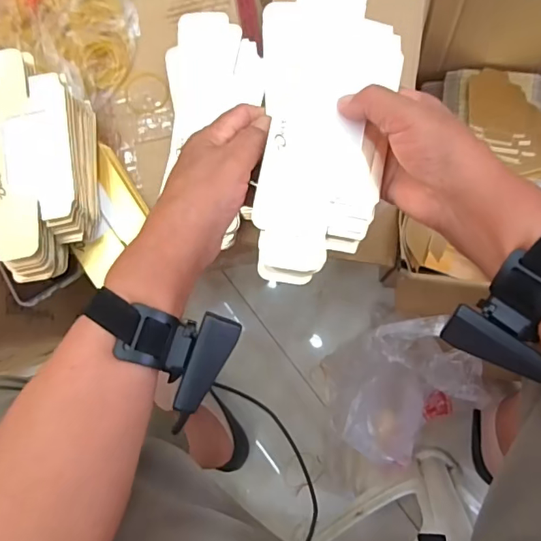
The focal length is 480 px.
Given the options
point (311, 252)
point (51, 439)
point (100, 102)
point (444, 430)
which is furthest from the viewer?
point (444, 430)

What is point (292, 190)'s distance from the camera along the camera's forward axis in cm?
35.0

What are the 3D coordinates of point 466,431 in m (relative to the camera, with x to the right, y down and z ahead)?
(0.297, 0.243, 0.696)

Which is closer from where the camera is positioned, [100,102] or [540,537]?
[540,537]

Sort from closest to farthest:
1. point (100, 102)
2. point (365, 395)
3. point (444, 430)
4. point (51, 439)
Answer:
1. point (51, 439)
2. point (100, 102)
3. point (365, 395)
4. point (444, 430)

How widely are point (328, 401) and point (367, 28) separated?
55.6 cm

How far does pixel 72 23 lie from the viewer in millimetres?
501

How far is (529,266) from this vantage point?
0.889ft

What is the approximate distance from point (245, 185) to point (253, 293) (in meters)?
0.457

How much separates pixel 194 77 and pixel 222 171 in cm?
19.9

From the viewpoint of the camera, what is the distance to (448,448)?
71.7cm

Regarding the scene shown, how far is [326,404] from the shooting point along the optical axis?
75.2 cm

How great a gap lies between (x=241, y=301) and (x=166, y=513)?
1.466 feet

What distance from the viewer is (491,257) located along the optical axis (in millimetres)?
293

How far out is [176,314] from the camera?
12.92 inches

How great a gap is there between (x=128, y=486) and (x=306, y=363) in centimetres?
49.1

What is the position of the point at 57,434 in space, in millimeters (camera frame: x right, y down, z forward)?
(-117, 91, 272)

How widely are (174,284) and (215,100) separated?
0.748 feet

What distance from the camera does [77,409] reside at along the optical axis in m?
0.281

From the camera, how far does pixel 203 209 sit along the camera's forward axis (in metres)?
0.321

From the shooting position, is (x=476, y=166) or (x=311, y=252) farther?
(x=311, y=252)

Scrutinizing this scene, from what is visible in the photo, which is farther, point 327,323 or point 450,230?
point 327,323

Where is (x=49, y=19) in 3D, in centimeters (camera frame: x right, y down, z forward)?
(-22.7, -25.9, 51.4)
